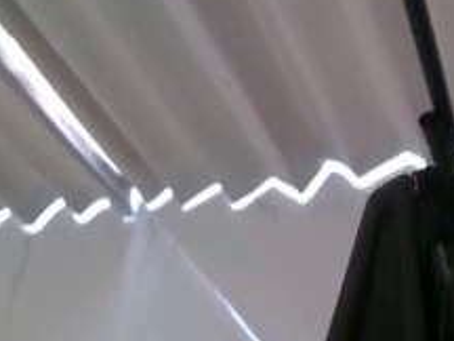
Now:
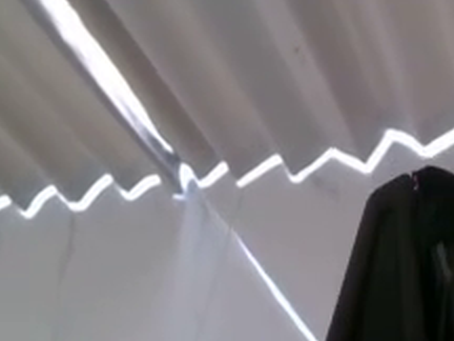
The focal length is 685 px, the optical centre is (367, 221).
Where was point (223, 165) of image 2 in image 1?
[168, 191]
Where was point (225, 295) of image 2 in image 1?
[164, 315]
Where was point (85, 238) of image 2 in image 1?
[36, 260]
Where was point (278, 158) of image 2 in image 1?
[219, 187]
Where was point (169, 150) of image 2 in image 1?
[118, 174]
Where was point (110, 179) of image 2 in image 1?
[62, 203]
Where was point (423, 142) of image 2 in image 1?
[358, 173]
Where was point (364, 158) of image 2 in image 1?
[301, 189]
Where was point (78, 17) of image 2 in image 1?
[19, 47]
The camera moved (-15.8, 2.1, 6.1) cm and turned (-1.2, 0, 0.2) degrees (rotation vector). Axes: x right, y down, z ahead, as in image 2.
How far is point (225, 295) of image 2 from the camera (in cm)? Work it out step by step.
Same point in image 1: (164, 315)
Lens distortion: small
With the camera's turn undone = (164, 315) rotated by (1.2, 0, -0.2) degrees = (165, 301)
Disparity in x = 165 - 225 = -60 px
Pixels from centre = 165 - 367 = -202 px
Depth = (focal length * move right - pixels from centre * move ahead) / disparity = (685 * (-15.8) - (-202) * 6.1) / (-60) = (-10823 - (-1232.2)) / (-60) = -9590.8 / (-60) = 159.8 cm
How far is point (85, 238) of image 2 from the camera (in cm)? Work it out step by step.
Same point in image 1: (36, 260)
Lens distortion: small
With the camera's turn undone = (36, 260) rotated by (1.2, 0, -0.2) degrees = (36, 247)
Disparity in x = 36 - 85 = -49 px
Pixels from centre = 36 - 367 = -331 px
Depth = (focal length * move right - pixels from centre * move ahead) / disparity = (685 * (-15.8) - (-331) * 6.1) / (-49) = (-10823 - (-2019.1)) / (-49) = -8803.9 / (-49) = 179.7 cm
